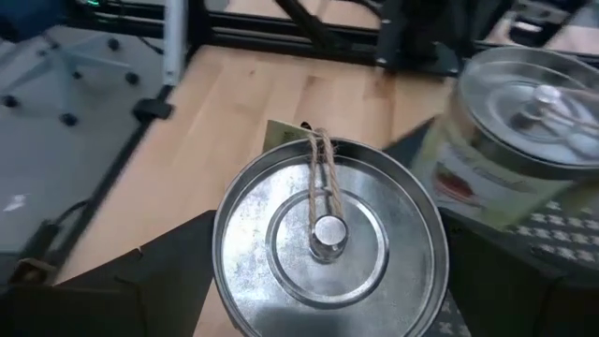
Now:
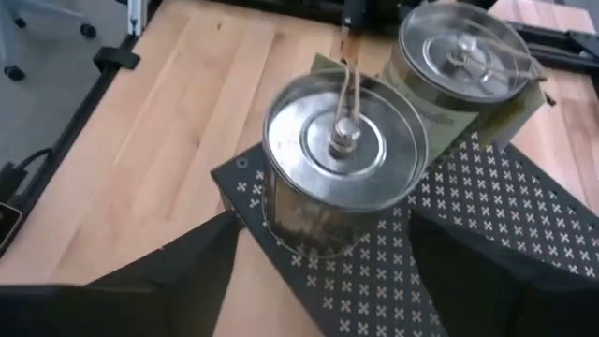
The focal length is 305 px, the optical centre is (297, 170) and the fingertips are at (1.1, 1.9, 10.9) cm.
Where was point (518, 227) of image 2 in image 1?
out of view
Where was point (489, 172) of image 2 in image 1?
[575, 239]
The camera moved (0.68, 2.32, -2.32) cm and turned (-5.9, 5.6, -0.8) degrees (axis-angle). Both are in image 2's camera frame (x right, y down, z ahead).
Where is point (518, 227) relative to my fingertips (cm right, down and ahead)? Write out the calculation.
Match in image 1: out of view, so can't triangulate
Depth by eye ≈ 22.5 cm
Right of the camera ≈ 16.5 cm
Down from the camera ≈ 4.2 cm
From the fingertips = (right, down, depth) - fingertips = (16.5, 4.2, 22.5) - (1.1, 1.9, 10.9) = (15.4, 2.3, 11.6) cm
Is that point where the fingertips would close? no
